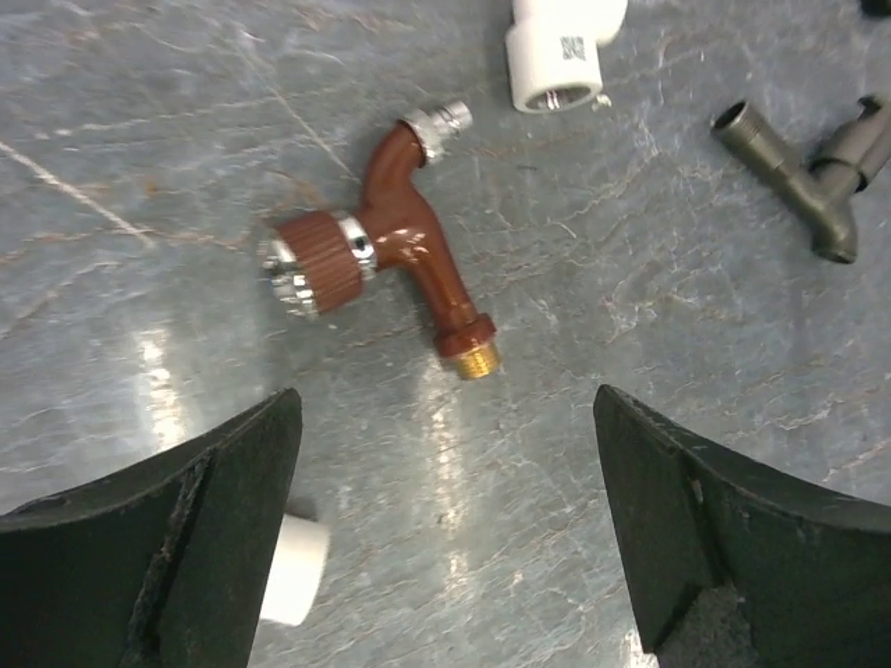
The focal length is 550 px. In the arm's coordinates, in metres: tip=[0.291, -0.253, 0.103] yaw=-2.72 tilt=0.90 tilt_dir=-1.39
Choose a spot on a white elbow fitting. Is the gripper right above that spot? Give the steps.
White elbow fitting: pixel (554, 35)
Spot straight below the gripper: (389, 376)
Error right in the image ≈ 0.060 m
Error up in the image ≈ 0.136 m
Image right, in the arm's axes = (cos(yaw), sin(yaw)) = (cos(-2.72), sin(-2.72)) = (-0.912, -0.409)
Image up, in the arm's axes = (-sin(yaw), cos(yaw)) = (0.409, -0.912)
Move = error right · image right + error up · image up = 0.060 · (-0.912, -0.409) + 0.136 · (0.409, -0.912) = (0.001, -0.149) m
New position = tip + move = (0.291, -0.253) + (0.001, -0.149) = (0.292, -0.402) m
Length of the move = √(0.001² + (-0.149)²) = 0.149 m
Lined up (within 0.02 m)? 0.149 ≥ 0.02, so no
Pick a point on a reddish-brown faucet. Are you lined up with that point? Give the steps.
Reddish-brown faucet: pixel (320, 258)
Spot straight below the gripper: (389, 376)
Error right in the image ≈ -0.031 m
Error up in the image ≈ 0.047 m
Image right, in the arm's axes = (cos(yaw), sin(yaw)) = (cos(-2.72), sin(-2.72)) = (-0.912, -0.409)
Image up, in the arm's axes = (-sin(yaw), cos(yaw)) = (0.409, -0.912)
Move = error right · image right + error up · image up = -0.031 · (-0.912, -0.409) + 0.047 · (0.409, -0.912) = (0.047, -0.030) m
New position = tip + move = (0.291, -0.253) + (0.047, -0.030) = (0.338, -0.283) m
Length of the move = √(0.047² + (-0.030)²) = 0.056 m
Lined up (within 0.02 m)? 0.056 ≥ 0.02, so no
